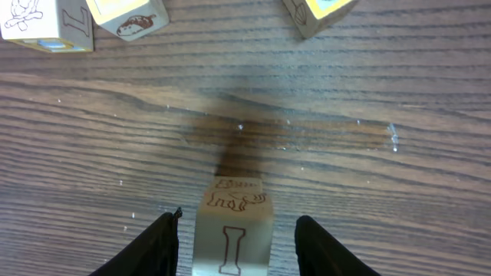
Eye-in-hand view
Which way does the pale wooden cube at column 130, row 18 slide in the picture if it's pulled toward the turtle cube at column 234, row 215, left or right?
right
If you trim the photo inward from its left edge, which gets cut off first, the yellow-faced cube at column 316, row 14 or the turtle cube at column 234, row 215?
the turtle cube
If every pixel's x were replaced by width minus x, which side would the pale wooden cube at column 130, row 18 land on, left or right?
right
With pixel rows counted downward from the top edge, which has the smaller row number, the pale wooden cube at column 130, row 18 or the turtle cube at column 234, row 215?
the pale wooden cube
